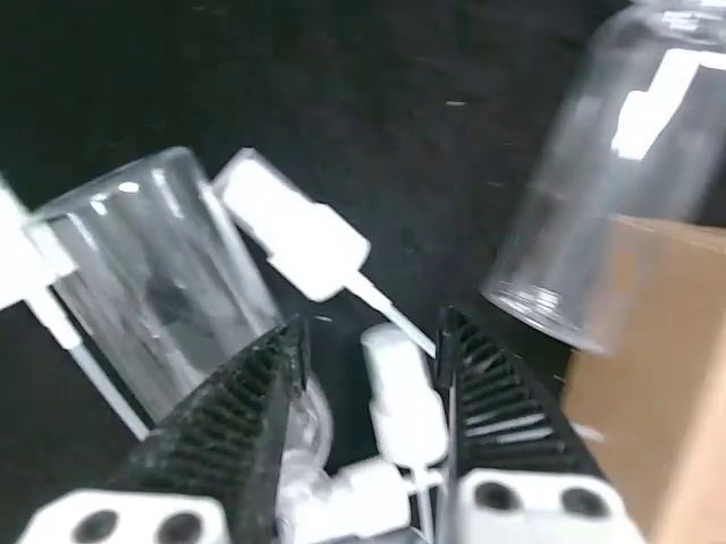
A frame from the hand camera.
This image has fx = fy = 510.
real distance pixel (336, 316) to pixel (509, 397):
3.0 inches.
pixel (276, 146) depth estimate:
5.8 inches.
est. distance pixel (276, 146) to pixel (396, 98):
1.5 inches.
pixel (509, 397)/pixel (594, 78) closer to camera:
Pixel (509, 397).
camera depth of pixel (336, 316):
6.5 inches.
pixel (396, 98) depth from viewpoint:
5.8 inches.
